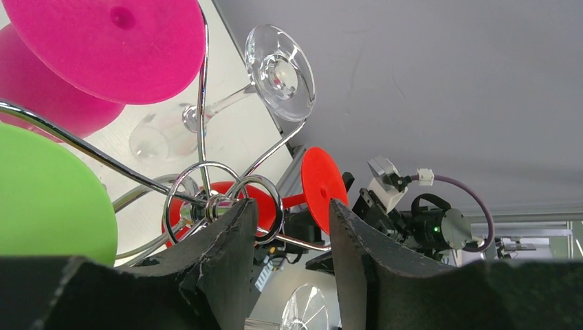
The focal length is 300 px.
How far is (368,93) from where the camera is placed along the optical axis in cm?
70.0

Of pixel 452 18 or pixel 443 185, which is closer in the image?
pixel 452 18

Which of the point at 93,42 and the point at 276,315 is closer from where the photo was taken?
the point at 93,42

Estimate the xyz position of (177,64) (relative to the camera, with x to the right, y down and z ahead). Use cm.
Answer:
(-5.8, -5.0, 14.4)

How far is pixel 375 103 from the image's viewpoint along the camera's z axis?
0.708 meters

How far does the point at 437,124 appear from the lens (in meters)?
0.680

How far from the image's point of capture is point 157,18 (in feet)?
0.464

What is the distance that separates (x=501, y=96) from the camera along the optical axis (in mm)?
595

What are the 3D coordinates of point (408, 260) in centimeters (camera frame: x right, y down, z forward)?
(2.7, 2.3, 7.2)

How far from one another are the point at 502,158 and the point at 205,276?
0.783 metres

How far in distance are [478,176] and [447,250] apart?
38.3 centimetres

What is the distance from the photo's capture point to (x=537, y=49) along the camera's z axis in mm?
524

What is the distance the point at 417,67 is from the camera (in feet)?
2.041

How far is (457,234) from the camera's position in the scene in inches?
16.36

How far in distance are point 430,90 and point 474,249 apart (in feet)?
1.161

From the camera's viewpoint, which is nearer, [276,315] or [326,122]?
[276,315]

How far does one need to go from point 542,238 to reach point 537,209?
185.4cm
